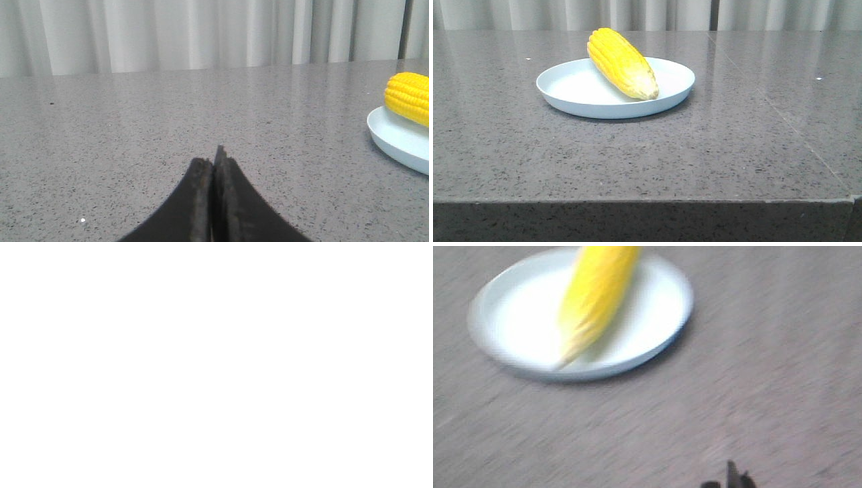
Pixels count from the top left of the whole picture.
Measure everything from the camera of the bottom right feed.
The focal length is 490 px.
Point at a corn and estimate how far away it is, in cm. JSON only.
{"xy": [601, 281], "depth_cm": 42.5}
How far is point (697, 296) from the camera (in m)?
0.509
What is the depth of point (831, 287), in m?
0.544
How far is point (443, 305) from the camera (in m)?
0.461
